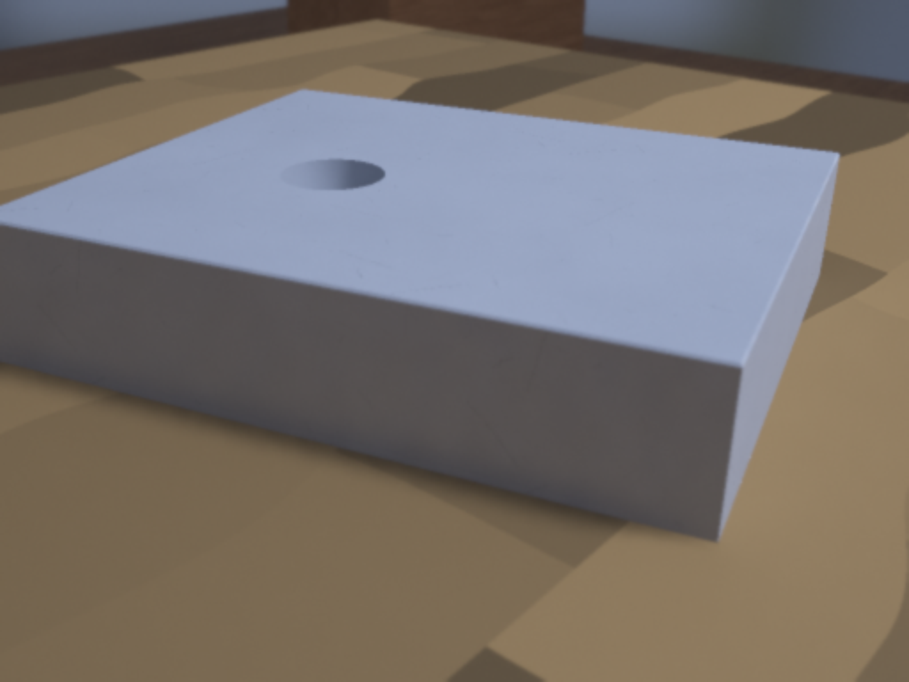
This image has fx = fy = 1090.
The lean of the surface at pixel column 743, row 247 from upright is 90°.
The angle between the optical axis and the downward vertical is 64°.
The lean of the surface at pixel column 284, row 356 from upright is 0°.
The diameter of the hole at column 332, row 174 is 0.025 m.
